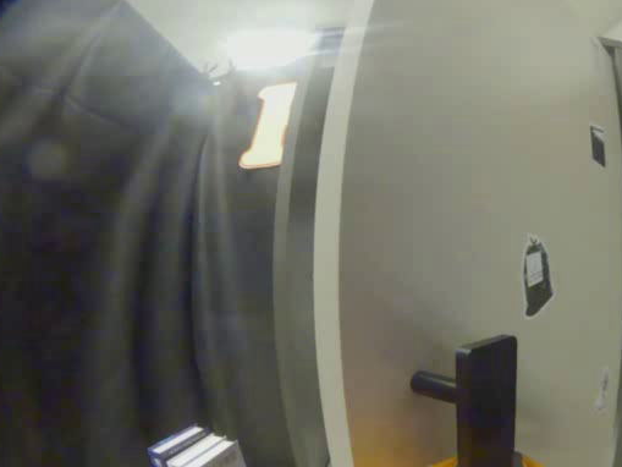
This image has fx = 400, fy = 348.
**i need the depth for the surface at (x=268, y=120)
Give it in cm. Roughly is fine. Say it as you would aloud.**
one hundred six centimetres

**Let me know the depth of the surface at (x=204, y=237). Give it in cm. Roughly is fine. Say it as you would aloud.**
one hundred four centimetres

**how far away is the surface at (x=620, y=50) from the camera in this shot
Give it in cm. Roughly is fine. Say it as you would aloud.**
thirty-two centimetres

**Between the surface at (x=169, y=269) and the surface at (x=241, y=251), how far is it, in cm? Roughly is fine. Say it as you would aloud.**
twenty-one centimetres

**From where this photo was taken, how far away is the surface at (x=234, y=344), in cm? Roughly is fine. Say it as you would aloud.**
ninety-six centimetres

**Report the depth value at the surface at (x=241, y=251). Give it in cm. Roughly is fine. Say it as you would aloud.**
one hundred centimetres

